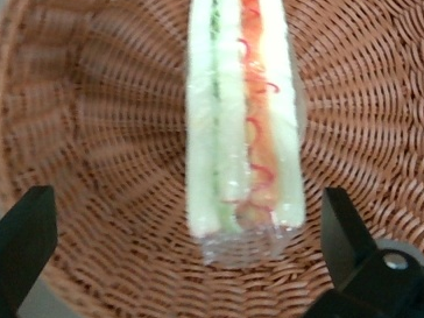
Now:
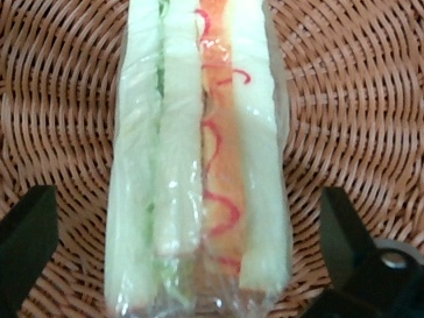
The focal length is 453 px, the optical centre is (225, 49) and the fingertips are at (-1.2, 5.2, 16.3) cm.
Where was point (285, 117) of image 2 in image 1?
[302, 116]
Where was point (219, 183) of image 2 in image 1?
[260, 158]
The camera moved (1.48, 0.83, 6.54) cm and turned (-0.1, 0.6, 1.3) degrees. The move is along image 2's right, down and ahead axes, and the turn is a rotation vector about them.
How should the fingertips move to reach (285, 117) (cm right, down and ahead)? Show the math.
In image 1: (302, 116)
Lens distortion: small, but the point shifts too little to triangulate reliably
Estimated depth ~ 16.7 cm
Right of the camera = (x - centre x) * depth / focal length = (285 - 225) * 16.7 / 453 = 2.2 cm
Down from the camera = (y - centre y) * depth / focal length = (117 - 49) * 16.7 / 453 = 2.5 cm
Offset = (right, down, depth) - fingertips = (2.2, 2.5, 16.7) - (-1.2, 5.2, 16.3) = (3.4, -2.7, 0.4) cm
Would the fingertips close on that exact spot? no
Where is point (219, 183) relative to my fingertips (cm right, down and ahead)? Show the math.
In image 1: (260, 158)
Lens distortion: small
With the camera's turn undone = (260, 158) rotated by (0.1, -0.6, -1.3) degrees = (258, 156)
Parallax in x = 258 - 219 = 39 px
Pixels from centre = 258 - 225 = 33 px
Depth = (focal length * move right - pixels from centre * move ahead) / parallax = (453 * 1.48 - 33 * 6.54) / 39 = (670.44 - 215.82) / 39 = 454.62 / 39 = 11.7 cm
Right of the camera = (x - centre x) * depth / focal length = (219 - 225) * 11.7 / 453 = -0.2 cm
Down from the camera = (y - centre y) * depth / focal length = (183 - 49) * 11.7 / 453 = 3.5 cm
Offset = (right, down, depth) - fingertips = (-0.2, 3.5, 11.7) - (-1.2, 5.2, 16.3) = (1.0, -1.7, -4.6) cm
Would the fingertips close on that exact spot? no
